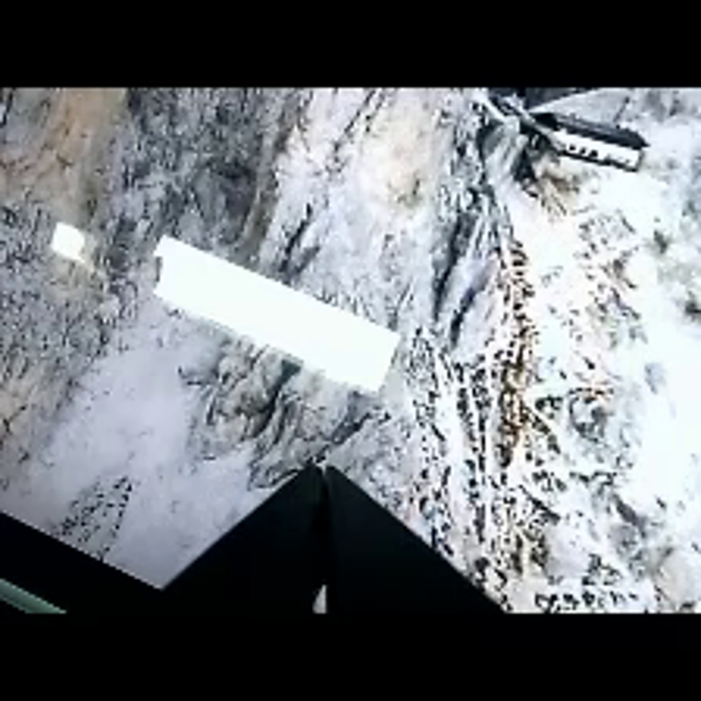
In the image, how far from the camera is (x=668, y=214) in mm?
293

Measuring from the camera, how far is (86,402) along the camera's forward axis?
41.0 centimetres

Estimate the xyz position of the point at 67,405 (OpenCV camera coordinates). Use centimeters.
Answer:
(-13.7, 0.9, 41.3)

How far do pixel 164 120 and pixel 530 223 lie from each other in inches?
7.72

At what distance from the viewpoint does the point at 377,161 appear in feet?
1.116

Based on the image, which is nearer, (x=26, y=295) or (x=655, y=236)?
(x=655, y=236)

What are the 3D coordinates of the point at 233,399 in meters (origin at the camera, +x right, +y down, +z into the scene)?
(-0.038, 0.005, 0.382)

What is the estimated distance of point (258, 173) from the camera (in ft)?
1.198

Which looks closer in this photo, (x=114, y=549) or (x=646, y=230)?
(x=646, y=230)

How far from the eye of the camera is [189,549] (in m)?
0.398

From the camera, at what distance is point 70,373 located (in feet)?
1.348

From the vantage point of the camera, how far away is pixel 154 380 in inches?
15.61

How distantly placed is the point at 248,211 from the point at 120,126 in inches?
3.41

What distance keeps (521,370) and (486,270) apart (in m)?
0.047

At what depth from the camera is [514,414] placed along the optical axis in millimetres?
325

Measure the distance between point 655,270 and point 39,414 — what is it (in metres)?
0.330

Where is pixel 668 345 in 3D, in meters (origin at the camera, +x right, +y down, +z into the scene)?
(0.151, -0.018, 0.299)

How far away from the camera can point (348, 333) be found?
0.354 meters

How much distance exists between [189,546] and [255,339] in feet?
0.399

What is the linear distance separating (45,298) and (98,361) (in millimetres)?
48

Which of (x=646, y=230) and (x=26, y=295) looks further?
(x=26, y=295)
